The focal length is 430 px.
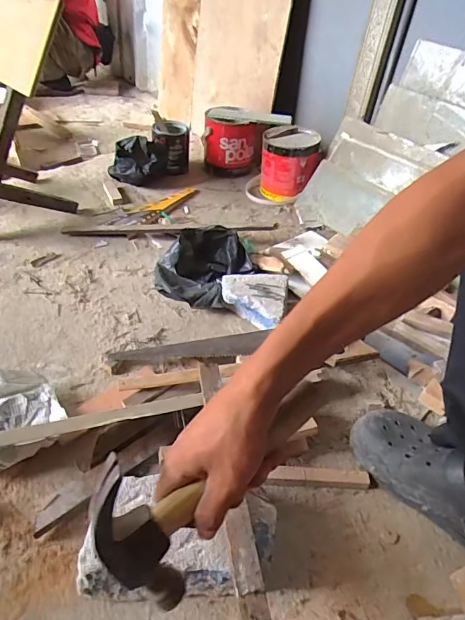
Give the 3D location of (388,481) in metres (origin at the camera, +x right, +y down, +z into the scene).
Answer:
(0.209, 0.230, 0.586)

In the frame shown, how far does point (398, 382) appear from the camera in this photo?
0.744 meters

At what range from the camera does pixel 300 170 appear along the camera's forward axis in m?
1.130

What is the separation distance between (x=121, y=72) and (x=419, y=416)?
6.523 ft

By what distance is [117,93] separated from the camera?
1.789 meters

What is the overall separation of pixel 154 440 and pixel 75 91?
5.506 feet

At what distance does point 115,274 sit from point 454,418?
66.5cm

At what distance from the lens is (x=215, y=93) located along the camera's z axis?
52.64 inches

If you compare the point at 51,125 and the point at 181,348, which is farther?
the point at 51,125

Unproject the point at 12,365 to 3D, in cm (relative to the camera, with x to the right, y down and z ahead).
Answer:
(-36.1, 9.1, 70.8)

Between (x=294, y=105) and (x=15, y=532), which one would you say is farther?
(x=294, y=105)

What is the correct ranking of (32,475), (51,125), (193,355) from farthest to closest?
(51,125), (193,355), (32,475)

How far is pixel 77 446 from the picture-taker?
615mm

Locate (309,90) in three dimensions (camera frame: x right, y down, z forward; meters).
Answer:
(0.262, -0.746, 1.474)

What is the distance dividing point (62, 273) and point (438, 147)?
867 mm

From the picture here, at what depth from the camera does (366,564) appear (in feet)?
1.749

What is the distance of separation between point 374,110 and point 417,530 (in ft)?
3.211

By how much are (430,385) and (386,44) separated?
0.834 metres

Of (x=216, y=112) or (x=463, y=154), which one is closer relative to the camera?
(x=463, y=154)

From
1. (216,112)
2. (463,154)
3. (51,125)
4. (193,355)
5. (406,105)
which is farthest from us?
(51,125)

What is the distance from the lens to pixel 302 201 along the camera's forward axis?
3.773 feet

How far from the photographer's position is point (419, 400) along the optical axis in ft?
2.328

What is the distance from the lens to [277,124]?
3.949 ft
